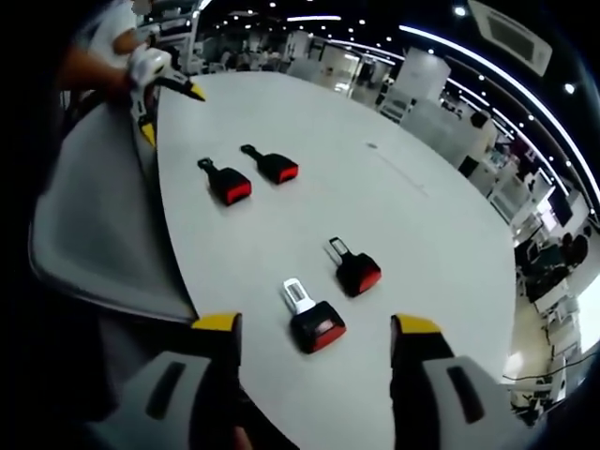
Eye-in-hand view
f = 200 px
How far does the camera sit from point <384, 244>? Roughly is fine. Write numbers in words.
Three hundred twenty-six millimetres
How far does the camera sit from point <243, 215>? Roughly is fine. Write numbers in words.
Two hundred ninety-three millimetres
How far does the camera sit from point <305, 218>? Roughly is fine. Write numbers in words.
Three hundred seventeen millimetres
How far does the camera sit from point <396, 173>? Roughly is fine. Write numbers in words.
Five hundred thirteen millimetres
